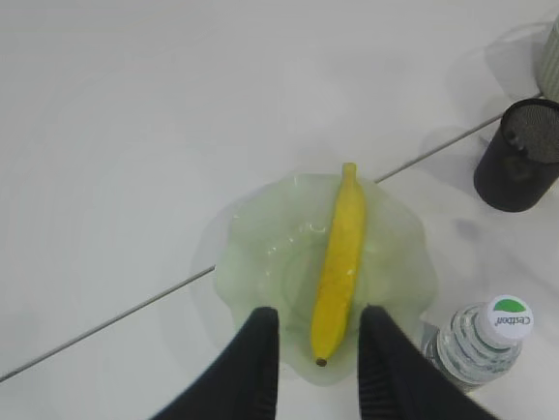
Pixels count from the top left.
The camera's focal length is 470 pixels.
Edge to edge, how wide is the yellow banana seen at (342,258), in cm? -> 3.6
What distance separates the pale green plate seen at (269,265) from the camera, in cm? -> 52.5
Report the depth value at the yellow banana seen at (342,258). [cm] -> 49.6
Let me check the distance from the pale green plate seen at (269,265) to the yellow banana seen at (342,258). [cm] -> 8.5
